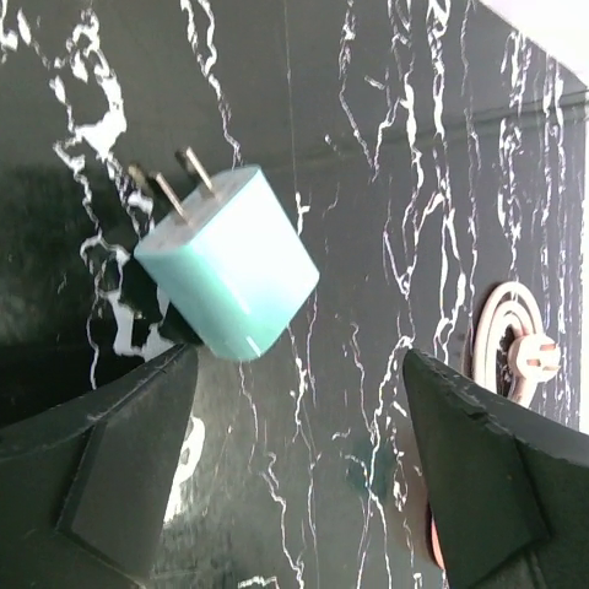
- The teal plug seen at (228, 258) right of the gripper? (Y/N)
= N
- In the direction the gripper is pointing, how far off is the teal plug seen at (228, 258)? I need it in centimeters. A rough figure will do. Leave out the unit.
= 1
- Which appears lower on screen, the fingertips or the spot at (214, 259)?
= the fingertips
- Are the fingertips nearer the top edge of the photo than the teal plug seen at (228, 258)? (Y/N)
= N
